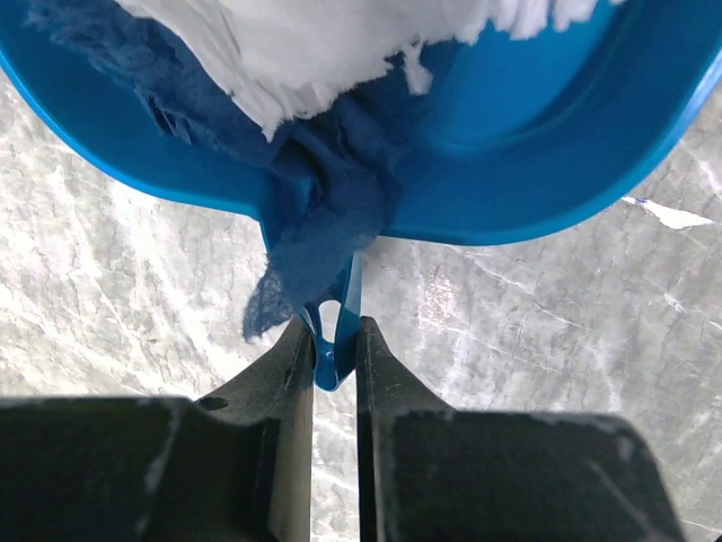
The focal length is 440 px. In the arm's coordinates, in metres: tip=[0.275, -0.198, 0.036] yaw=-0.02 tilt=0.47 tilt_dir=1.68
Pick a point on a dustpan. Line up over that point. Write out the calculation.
Dustpan: at (542, 147)
Where the gripper would land: (341, 326)
Offset right in the picture ≈ 0.045 m
Offset up in the picture ≈ 0.064 m
Picture right, in the arm's axes = (cos(yaw), sin(yaw)) = (cos(-0.02), sin(-0.02)) = (1.000, -0.020)
Picture up, in the arm's axes = (-sin(yaw), cos(yaw)) = (0.020, 1.000)
Move = offset right · picture right + offset up · picture up = 0.045 · (1.000, -0.020) + 0.064 · (0.020, 1.000) = (0.046, 0.063) m
New position = tip + move = (0.275, -0.198) + (0.046, 0.063) = (0.321, -0.135) m
Length of the move = √(0.046² + 0.063²) = 0.078 m
Lined up already (within 0.02 m)? 0.078 ≥ 0.02, so no
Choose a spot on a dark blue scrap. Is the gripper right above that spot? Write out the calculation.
Dark blue scrap: at (322, 226)
Where the gripper would land: (341, 326)
Offset right in the picture ≈ 0.001 m
Offset up in the picture ≈ 0.048 m
Picture right, in the arm's axes = (cos(yaw), sin(yaw)) = (cos(-0.02), sin(-0.02)) = (1.000, -0.020)
Picture up, in the arm's axes = (-sin(yaw), cos(yaw)) = (0.020, 1.000)
Move = offset right · picture right + offset up · picture up = 0.001 · (1.000, -0.020) + 0.048 · (0.020, 1.000) = (0.002, 0.048) m
New position = tip + move = (0.275, -0.198) + (0.002, 0.048) = (0.277, -0.150) m
Length of the move = √(0.002² + 0.048²) = 0.048 m
Lined up (within 0.02 m)? 0.048 ≥ 0.02, so no
